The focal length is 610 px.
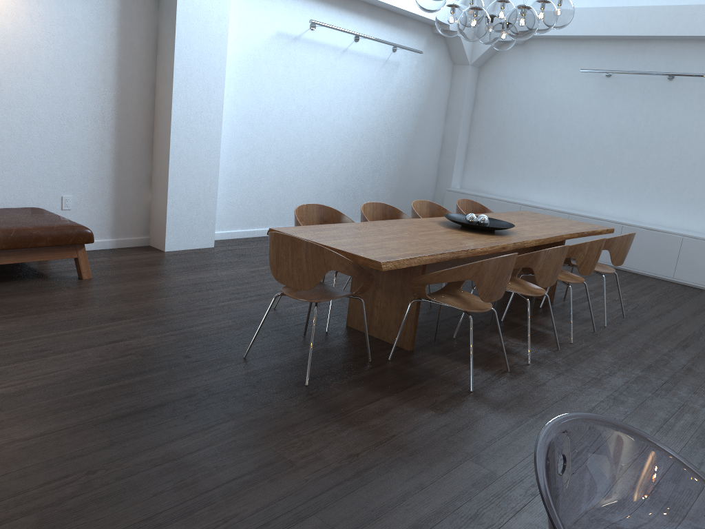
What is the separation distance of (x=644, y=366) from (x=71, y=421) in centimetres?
386

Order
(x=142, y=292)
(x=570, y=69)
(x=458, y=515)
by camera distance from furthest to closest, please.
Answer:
(x=570, y=69) → (x=142, y=292) → (x=458, y=515)

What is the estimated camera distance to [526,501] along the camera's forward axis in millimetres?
2640

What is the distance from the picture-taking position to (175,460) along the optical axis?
2630 mm

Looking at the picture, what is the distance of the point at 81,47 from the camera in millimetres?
5387

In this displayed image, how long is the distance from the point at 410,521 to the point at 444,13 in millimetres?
3642

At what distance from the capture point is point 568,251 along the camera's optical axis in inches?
188

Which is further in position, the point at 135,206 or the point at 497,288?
the point at 135,206

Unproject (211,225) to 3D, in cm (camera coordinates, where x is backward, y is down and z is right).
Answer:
(-653, -42, -151)

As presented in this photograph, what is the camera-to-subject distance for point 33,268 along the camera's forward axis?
508 cm

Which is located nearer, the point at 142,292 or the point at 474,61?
the point at 142,292

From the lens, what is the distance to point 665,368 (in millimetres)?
4516

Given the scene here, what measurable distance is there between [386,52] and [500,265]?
5.59 m

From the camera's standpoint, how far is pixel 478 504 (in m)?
2.58

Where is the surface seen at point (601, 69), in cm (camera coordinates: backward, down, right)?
(-848, -271, 346)

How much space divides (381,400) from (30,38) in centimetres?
420

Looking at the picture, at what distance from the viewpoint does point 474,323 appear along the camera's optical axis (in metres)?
5.05

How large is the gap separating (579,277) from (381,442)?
9.45 feet

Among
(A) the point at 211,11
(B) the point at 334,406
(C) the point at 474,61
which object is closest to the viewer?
(B) the point at 334,406

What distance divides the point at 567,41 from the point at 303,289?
23.1 ft

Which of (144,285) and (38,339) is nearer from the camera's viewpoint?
(38,339)

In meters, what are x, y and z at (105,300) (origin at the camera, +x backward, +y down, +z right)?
(-4.52, 0.27, -1.83)

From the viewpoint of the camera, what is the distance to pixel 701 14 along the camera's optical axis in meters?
7.37
